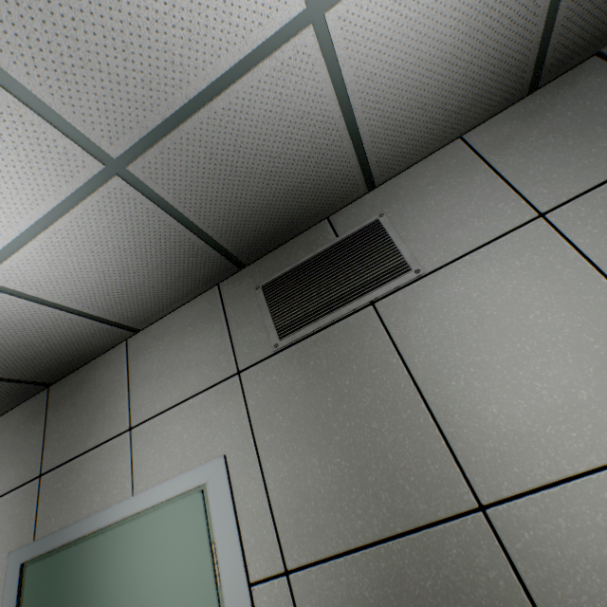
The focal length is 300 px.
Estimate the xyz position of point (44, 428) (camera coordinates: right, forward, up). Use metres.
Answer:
(-2.10, 2.45, -1.01)

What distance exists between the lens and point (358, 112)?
4.83 feet

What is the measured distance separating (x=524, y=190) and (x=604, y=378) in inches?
37.8

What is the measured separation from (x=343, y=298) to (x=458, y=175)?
0.96 meters

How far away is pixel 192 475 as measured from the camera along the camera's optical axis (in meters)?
1.75

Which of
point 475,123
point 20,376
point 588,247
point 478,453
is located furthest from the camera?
point 20,376

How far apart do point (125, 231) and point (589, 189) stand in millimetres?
2308

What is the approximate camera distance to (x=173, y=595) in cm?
156

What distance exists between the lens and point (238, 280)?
216 centimetres

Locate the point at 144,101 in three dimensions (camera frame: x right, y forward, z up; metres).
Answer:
(-0.60, 1.15, 0.77)

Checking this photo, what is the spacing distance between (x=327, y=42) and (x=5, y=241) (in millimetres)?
1685

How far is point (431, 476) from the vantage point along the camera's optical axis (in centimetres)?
131

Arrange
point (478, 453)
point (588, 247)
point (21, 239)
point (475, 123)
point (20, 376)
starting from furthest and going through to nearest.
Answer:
point (20, 376)
point (475, 123)
point (21, 239)
point (588, 247)
point (478, 453)

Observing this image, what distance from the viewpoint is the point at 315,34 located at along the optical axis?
46.1 inches

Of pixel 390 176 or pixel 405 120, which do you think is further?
pixel 390 176

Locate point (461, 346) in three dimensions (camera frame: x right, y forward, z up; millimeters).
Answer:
(746, 1435, -204)

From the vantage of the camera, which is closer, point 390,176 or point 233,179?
point 233,179

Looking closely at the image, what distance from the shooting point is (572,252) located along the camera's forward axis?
138cm

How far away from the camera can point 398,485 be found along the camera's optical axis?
1.34 metres

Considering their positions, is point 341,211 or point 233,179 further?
point 341,211

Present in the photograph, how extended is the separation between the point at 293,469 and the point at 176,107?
1.72 m

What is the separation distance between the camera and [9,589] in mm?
1993

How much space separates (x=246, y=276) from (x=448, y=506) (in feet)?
5.54
